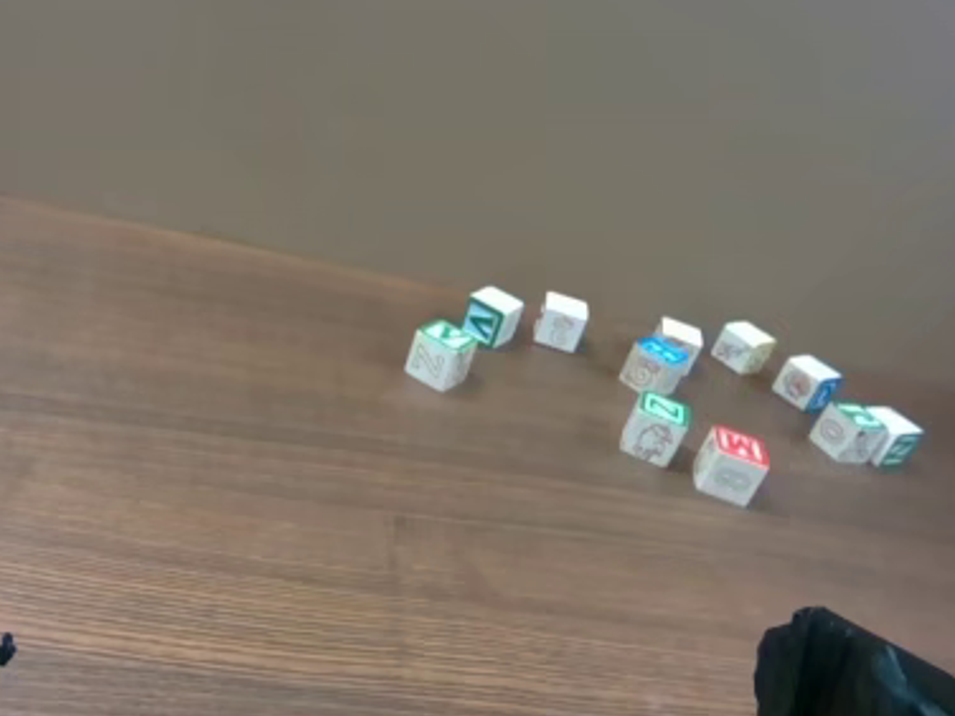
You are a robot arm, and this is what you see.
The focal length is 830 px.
### Please estimate how far the pale wooden cube at [656, 425] lies ahead of the gripper tips along its pointing axis. Round it. Answer in a sentence.
Only counting the approach direction, the pale wooden cube at [656, 425] is forward of the fingertip plane by 35 centimeters.

### How distant is the small wooden cube at [443, 346] from the gripper fingertips? Round it. Answer in a sentence.
Right now, the small wooden cube at [443, 346] is 40 centimeters from the gripper tips.

### How far left/right must the TCP travel to sit in line with the pale wooden cube at [656, 425]? Round it. Answer in a sentence.
The lateral shift required before the jaws line up with the pale wooden cube at [656, 425] is 16 centimeters to the right.

